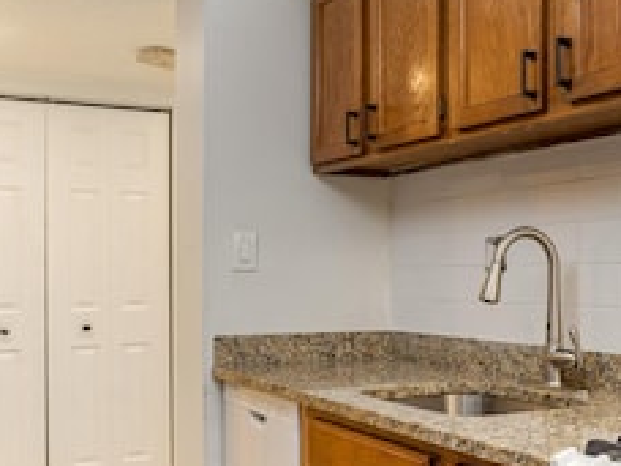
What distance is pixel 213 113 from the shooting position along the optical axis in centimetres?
283

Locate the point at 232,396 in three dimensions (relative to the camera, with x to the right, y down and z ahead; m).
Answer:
(-0.22, 0.50, 2.67)

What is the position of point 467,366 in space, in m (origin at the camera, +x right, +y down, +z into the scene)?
(0.48, 0.40, 2.54)

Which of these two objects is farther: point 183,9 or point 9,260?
point 9,260

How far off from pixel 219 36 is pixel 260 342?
977 mm

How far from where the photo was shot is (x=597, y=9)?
1.68 metres

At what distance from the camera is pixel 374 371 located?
8.47 feet

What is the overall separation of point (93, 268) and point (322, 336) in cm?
206

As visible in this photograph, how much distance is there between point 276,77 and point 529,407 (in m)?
1.41

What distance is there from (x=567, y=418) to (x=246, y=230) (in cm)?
144

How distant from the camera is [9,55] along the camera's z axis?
426 cm

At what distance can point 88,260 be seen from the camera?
4620 mm

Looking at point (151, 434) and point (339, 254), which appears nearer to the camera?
point (339, 254)

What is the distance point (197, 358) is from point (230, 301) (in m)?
0.21

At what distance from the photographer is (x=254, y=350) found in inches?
110

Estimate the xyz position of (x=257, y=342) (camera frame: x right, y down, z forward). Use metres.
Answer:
(-0.16, 0.35, 2.81)

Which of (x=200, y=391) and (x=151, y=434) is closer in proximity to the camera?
(x=200, y=391)

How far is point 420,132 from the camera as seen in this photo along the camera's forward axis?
2315 mm

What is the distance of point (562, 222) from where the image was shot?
220cm

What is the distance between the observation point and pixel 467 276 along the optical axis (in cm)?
258

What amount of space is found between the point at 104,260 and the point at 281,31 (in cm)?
211
